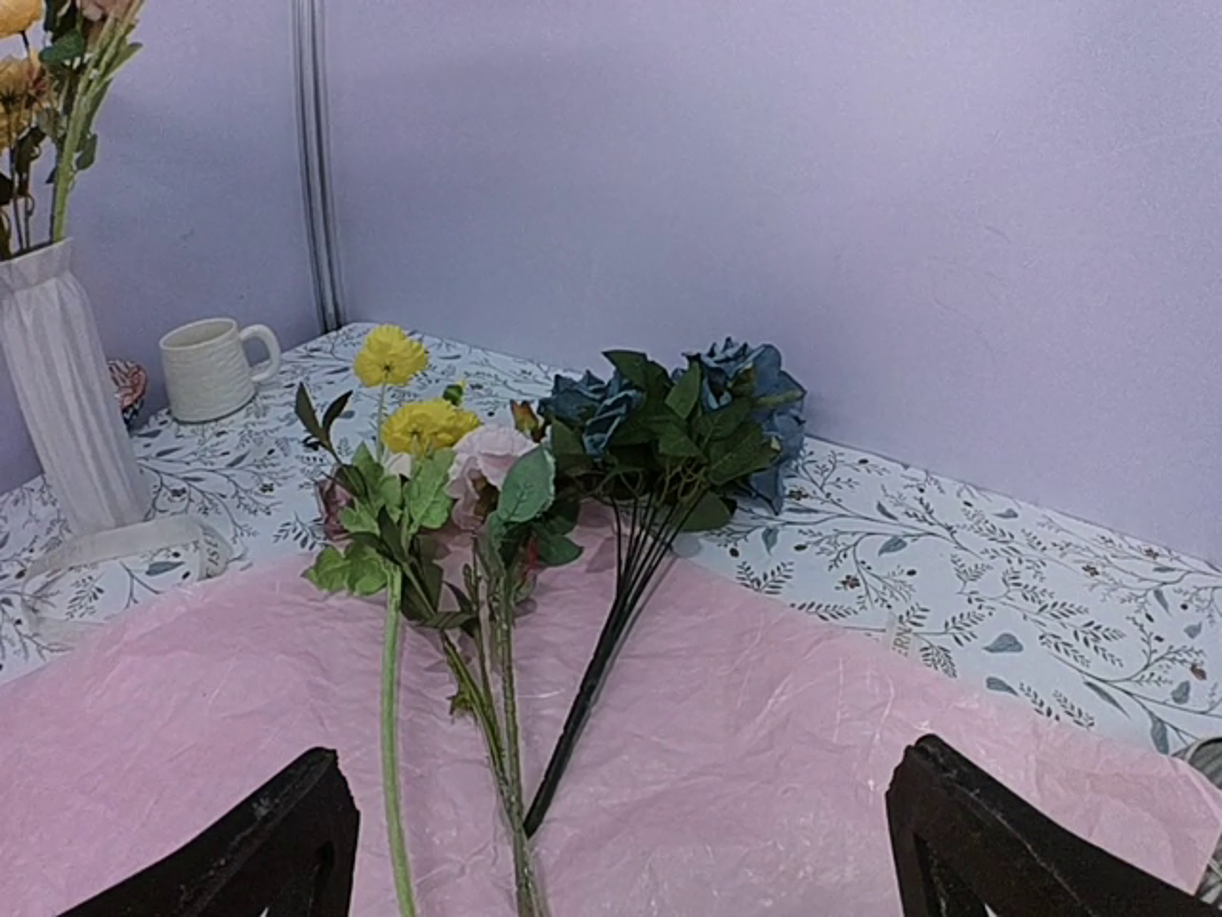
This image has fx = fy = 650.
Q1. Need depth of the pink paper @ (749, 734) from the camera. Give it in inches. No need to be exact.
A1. From the lens, the pink paper @ (749, 734) is about 12 inches away.

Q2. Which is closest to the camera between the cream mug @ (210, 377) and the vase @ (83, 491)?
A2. Between the vase @ (83, 491) and the cream mug @ (210, 377), the nearer to the camera turns out to be the vase.

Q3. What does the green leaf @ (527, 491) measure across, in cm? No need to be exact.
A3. The green leaf @ (527, 491) measures 3 centimetres across.

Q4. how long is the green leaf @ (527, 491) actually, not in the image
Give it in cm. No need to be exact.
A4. At its longest, the green leaf @ (527, 491) measures roughly 5 centimetres.

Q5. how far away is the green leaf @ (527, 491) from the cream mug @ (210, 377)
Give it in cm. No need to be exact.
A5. A straight line from the cream mug @ (210, 377) to the green leaf @ (527, 491) would be 41 centimetres long.

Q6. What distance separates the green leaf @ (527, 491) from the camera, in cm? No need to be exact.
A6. Seen from the camera, the green leaf @ (527, 491) lies at a depth of 41 centimetres.

